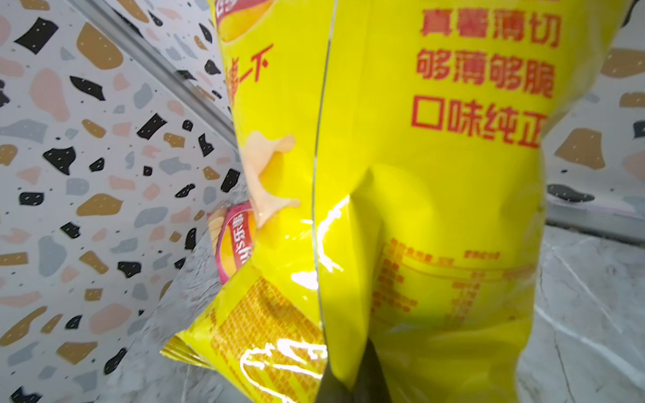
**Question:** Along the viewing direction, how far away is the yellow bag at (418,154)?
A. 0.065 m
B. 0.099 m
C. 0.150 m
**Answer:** A

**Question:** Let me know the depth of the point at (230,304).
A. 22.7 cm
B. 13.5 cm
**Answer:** B

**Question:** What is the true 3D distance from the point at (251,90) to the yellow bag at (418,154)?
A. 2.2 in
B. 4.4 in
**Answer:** A

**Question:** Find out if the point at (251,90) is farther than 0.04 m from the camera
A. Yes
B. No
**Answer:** A

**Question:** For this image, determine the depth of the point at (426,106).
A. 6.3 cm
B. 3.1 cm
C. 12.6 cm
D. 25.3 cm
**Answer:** A

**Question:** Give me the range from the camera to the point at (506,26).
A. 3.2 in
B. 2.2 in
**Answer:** B

